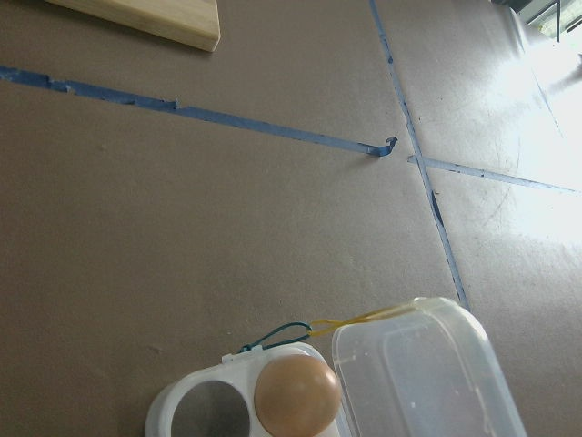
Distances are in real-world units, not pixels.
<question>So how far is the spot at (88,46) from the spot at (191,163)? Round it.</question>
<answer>11 cm.</answer>
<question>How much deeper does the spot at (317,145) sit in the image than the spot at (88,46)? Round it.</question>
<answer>9 cm.</answer>
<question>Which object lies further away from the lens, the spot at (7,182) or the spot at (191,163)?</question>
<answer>The spot at (191,163).</answer>
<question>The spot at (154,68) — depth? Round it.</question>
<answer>31 cm.</answer>
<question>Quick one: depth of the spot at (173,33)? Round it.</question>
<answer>33 cm.</answer>
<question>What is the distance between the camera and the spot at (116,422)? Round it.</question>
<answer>21 cm.</answer>
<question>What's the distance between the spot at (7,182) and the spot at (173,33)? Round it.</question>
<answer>17 cm.</answer>
